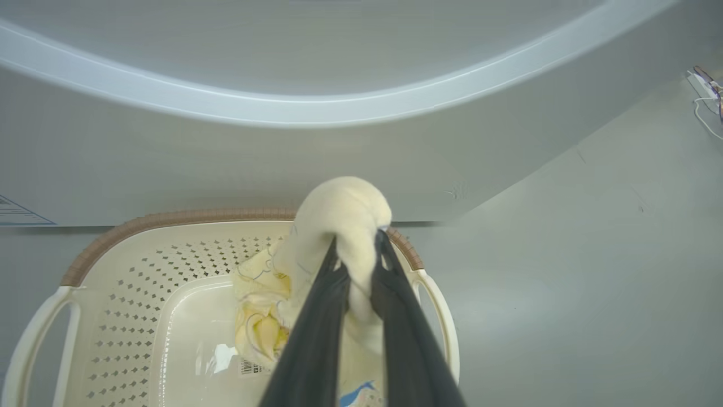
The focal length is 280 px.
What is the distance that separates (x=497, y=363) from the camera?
1.266 feet

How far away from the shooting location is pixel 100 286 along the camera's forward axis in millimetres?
212

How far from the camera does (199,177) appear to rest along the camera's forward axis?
20.1 centimetres

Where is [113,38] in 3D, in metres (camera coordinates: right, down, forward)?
(-0.110, -0.070, 0.118)

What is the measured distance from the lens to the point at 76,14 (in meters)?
0.11

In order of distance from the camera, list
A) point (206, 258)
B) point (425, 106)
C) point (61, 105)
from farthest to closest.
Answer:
point (206, 258), point (425, 106), point (61, 105)

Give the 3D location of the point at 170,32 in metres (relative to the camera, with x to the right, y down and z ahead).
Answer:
(-0.088, -0.075, 0.125)

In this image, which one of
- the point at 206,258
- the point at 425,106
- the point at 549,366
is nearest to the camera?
the point at 425,106

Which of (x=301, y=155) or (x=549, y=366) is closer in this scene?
(x=301, y=155)

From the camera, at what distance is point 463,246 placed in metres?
0.45

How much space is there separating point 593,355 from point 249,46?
62.7 centimetres

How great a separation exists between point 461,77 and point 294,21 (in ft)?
0.37

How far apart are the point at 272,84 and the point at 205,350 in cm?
29.2

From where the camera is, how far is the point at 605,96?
0.20 metres

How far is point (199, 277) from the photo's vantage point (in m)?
0.29

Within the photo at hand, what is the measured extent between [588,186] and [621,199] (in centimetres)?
10.8

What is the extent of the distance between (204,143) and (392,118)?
0.399ft

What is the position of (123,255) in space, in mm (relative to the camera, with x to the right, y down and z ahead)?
(-185, 47, 211)

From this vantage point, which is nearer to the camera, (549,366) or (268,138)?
(268,138)

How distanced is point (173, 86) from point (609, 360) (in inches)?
26.86

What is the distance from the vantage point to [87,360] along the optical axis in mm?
215

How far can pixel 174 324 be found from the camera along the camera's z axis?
296 millimetres

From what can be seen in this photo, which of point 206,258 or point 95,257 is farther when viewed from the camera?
point 206,258
